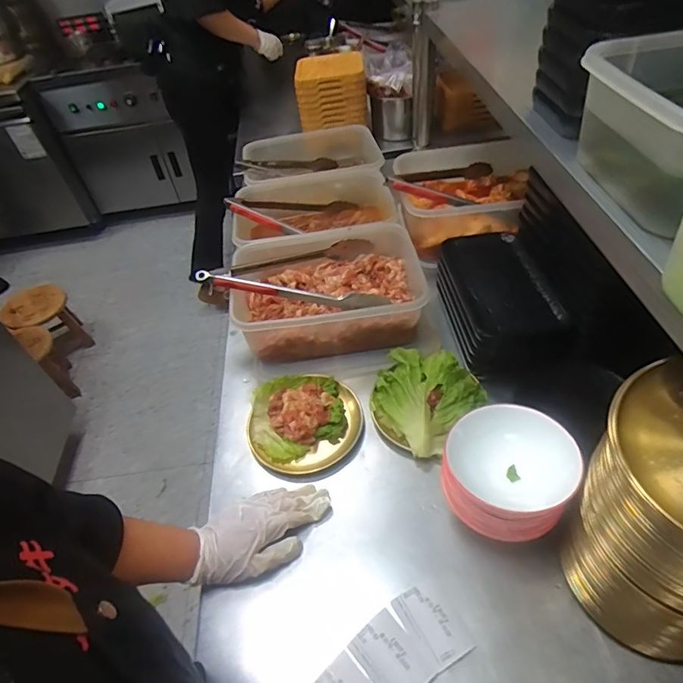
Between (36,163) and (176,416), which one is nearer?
(176,416)

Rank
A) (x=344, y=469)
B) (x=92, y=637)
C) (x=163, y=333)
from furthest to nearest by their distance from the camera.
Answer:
(x=163, y=333) → (x=344, y=469) → (x=92, y=637)

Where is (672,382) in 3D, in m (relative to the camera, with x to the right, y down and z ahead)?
(0.267, 0.033, 0.374)

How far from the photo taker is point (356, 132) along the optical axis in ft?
3.713

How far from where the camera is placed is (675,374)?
37.4 cm

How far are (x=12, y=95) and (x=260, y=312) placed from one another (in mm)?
2033

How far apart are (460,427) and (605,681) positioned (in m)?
0.271

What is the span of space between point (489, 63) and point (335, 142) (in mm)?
398

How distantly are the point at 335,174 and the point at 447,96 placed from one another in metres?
0.434

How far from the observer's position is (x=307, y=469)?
2.091 ft

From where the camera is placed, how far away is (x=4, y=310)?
74.38 inches

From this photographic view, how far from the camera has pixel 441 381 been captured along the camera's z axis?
65.8 centimetres

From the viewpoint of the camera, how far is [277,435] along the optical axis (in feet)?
2.195

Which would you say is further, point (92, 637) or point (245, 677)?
point (245, 677)

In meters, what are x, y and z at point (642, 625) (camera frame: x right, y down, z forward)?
(0.291, 0.274, 0.449)

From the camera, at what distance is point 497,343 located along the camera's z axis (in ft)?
2.125

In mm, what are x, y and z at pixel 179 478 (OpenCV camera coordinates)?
(-533, 453, 1531)

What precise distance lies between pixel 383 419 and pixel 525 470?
0.705 ft

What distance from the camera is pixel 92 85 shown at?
6.586 feet

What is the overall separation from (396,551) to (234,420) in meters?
0.302

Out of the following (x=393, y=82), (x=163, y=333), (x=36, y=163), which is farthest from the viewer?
(x=36, y=163)

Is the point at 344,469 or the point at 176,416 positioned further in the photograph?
the point at 176,416

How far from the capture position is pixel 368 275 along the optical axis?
82.2 centimetres
